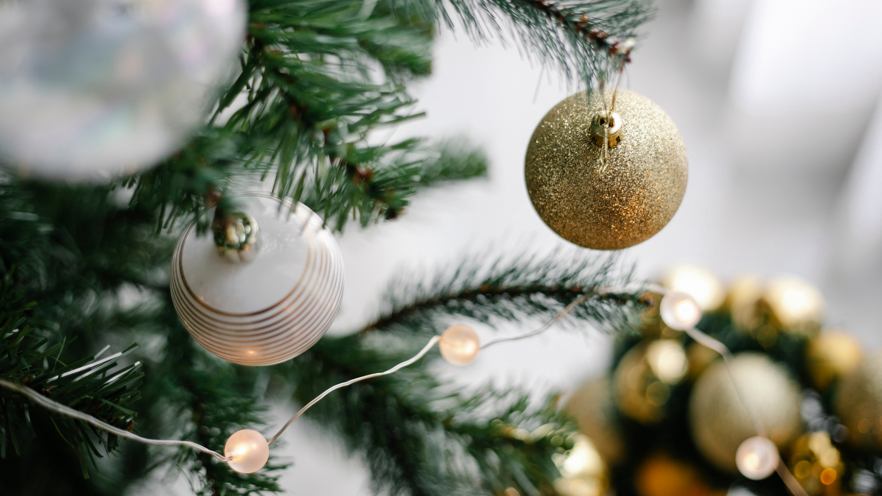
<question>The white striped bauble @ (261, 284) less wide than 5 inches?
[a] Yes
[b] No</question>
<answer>[a]</answer>
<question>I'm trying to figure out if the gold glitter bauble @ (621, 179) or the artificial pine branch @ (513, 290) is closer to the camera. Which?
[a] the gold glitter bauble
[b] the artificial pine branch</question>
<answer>[a]</answer>
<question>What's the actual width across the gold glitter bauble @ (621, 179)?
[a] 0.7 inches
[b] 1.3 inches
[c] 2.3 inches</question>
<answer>[c]</answer>
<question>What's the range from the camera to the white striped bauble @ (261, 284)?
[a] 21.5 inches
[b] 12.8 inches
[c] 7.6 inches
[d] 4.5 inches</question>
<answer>[c]</answer>
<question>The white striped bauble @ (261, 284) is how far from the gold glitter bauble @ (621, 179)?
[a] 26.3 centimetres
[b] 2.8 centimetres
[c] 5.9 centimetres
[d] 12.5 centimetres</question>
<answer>[d]</answer>
